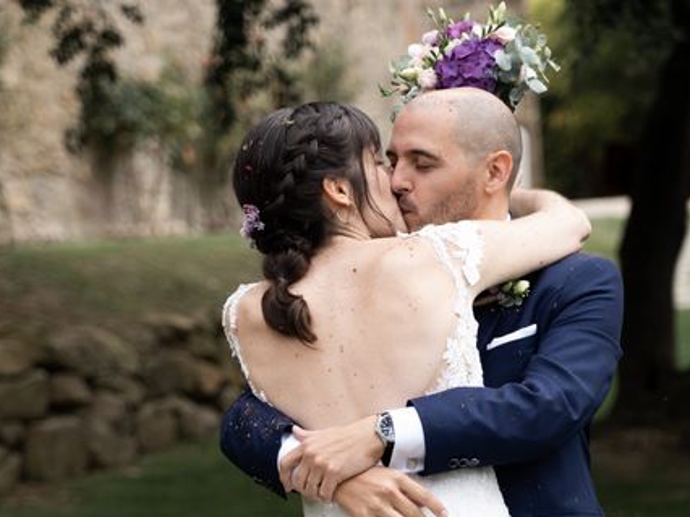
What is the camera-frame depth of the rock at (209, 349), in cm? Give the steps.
Edge pixels: (185, 345), (230, 351)
True size parallel to the image plane ≈ 35.3 cm
Apparent size = √((230 − 185)² + (351 − 345)²) = 45 px
Focal length ≈ 1800 px
Distance from the camera = focal length × true size ÷ apparent size = 1800 × 35.3 ÷ 45 = 1412.0 cm
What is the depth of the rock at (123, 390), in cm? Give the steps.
Edge pixels: (98, 377), (143, 402)
True size parallel to the image plane ≈ 35.9 cm
Apparent size = √((143 − 98)² + (402 − 377)²) = 51 px
Distance from the camera = focal length × true size ÷ apparent size = 1800 × 35.9 ÷ 51 = 1267.1 cm
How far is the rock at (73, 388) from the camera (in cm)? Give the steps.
Edge pixels: (48, 390), (90, 390)
True size parallel to the image plane ≈ 27.9 cm
Apparent size = 90 − 48 = 42 px
Distance from the camera = focal length × true size ÷ apparent size = 1800 × 27.9 ÷ 42 = 1195.7 cm
